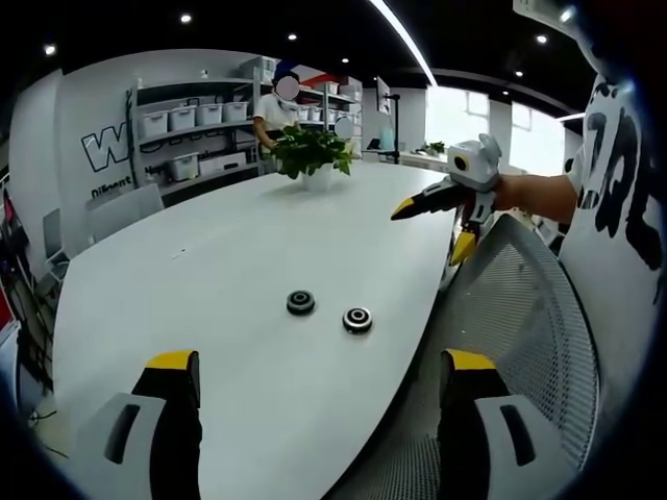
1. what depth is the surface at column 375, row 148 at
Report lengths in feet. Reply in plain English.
The surface at column 375, row 148 lies at roughly 6.8ft from the camera.
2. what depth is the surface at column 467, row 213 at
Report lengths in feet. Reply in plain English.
The surface at column 467, row 213 lies at roughly 1.0ft from the camera.
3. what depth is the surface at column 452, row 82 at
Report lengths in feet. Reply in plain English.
The surface at column 452, row 82 lies at roughly 11.3ft from the camera.
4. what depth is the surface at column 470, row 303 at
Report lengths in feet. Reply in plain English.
The surface at column 470, row 303 lies at roughly 0.9ft from the camera.
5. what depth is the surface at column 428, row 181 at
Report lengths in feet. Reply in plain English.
The surface at column 428, row 181 lies at roughly 4.1ft from the camera.
